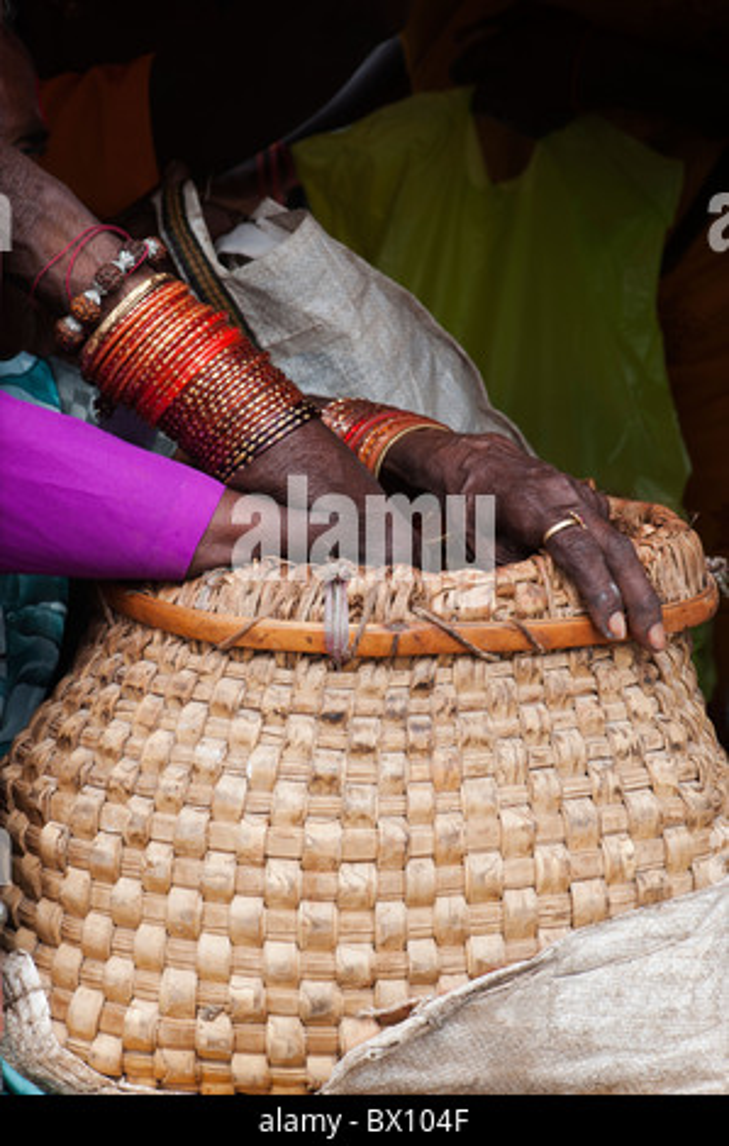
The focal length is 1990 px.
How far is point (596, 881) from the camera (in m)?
0.97
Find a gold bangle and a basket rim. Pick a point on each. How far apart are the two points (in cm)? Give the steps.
Gold bangle: pixel (123, 313), depth ≈ 105.8 cm
Basket rim: pixel (388, 635), depth ≈ 96.5 cm
Offset across the image ≈ 21.8 cm
Depth offset = 105.8 − 96.5 = 9.3 cm
Total distance = √(offset across the image² + depth offset²) = √(21.8² + 9.3²) = 23.7 cm
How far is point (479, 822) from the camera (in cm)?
96.1
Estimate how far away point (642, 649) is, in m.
1.02
